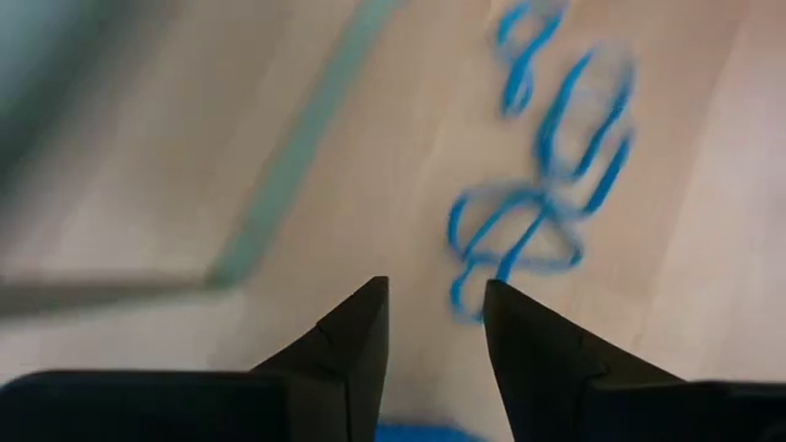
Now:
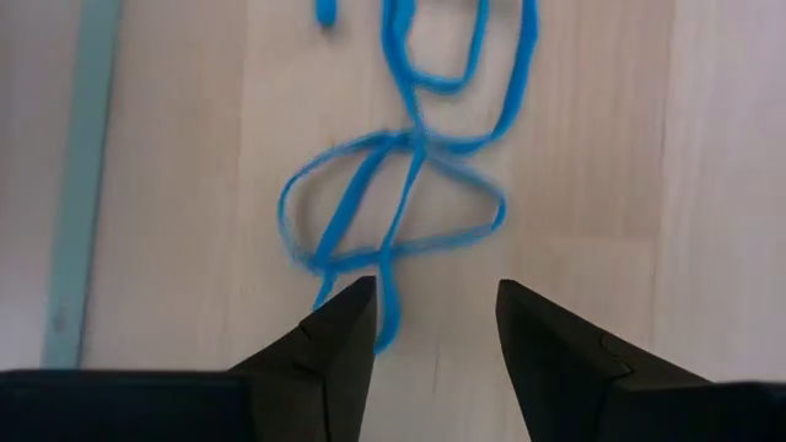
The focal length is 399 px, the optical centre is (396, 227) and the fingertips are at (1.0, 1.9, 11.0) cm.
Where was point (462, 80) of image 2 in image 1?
[575, 173]
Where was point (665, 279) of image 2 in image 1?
[645, 331]
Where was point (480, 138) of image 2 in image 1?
[576, 209]
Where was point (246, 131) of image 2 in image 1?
[431, 158]
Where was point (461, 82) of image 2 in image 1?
[574, 174]
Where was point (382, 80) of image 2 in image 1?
[526, 157]
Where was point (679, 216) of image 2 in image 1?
[661, 297]
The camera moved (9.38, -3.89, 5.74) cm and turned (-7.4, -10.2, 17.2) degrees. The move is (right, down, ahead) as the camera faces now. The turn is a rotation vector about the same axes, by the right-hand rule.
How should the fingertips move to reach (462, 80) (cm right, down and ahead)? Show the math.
In image 1: (575, 173)
Lens distortion: small
Without the rotation = (575, 173) rotated by (7.4, 10.2, -17.2) degrees = (640, 41)
Shift in x = 640 - 462 = 178 px
Pixels from centre = 640 - 396 = 244 px
Depth = (focal length * move right - pixels from centre * move ahead) / shift = (399 * 9.38 - 244 * 5.74) / 178 = (3742.62 - 1400.56) / 178 = 2342.06 / 178 = 13.2 cm
Right of the camera = (x - centre x) * depth / focal length = (462 - 396) * 13.2 / 399 = 2.2 cm
Down from the camera = (y - centre y) * depth / focal length = (80 - 227) * 13.2 / 399 = -4.9 cm
Offset = (right, down, depth) - fingertips = (2.2, -4.9, 13.2) - (1.0, 1.9, 11.0) = (1.2, -6.8, 2.2) cm
Between the fingers? no
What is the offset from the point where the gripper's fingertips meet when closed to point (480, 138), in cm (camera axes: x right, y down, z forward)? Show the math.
In image 1: (576, 209)
Lens distortion: small
Without the rotation = (576, 209) rotated by (7.4, 10.2, -17.2) degrees = (651, 81)
Shift in x = 651 - 480 = 171 px
Pixels from centre = 651 - 396 = 255 px
Depth = (focal length * move right - pixels from centre * move ahead) / shift = (399 * 9.38 - 255 * 5.74) / 171 = (3742.62 - 1463.7) / 171 = 2278.92 / 171 = 13.3 cm
Right of the camera = (x - centre x) * depth / focal length = (480 - 396) * 13.3 / 399 = 2.8 cm
Down from the camera = (y - centre y) * depth / focal length = (138 - 227) * 13.3 / 399 = -3.0 cm
Offset = (right, down, depth) - fingertips = (2.8, -3.0, 13.3) - (1.0, 1.9, 11.0) = (1.8, -4.9, 2.3) cm
Between the fingers? no
